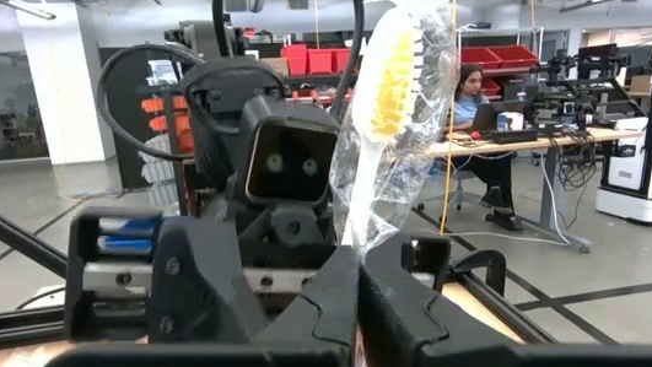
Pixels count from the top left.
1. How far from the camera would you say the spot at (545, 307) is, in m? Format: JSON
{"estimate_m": 2.023}
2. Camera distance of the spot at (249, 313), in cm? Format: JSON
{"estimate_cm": 12.1}
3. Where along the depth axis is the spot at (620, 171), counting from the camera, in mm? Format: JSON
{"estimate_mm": 3080}
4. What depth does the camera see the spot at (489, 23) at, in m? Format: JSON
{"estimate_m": 4.848}
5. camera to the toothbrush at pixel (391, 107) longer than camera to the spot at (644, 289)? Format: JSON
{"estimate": false}
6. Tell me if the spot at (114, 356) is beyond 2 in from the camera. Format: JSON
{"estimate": false}
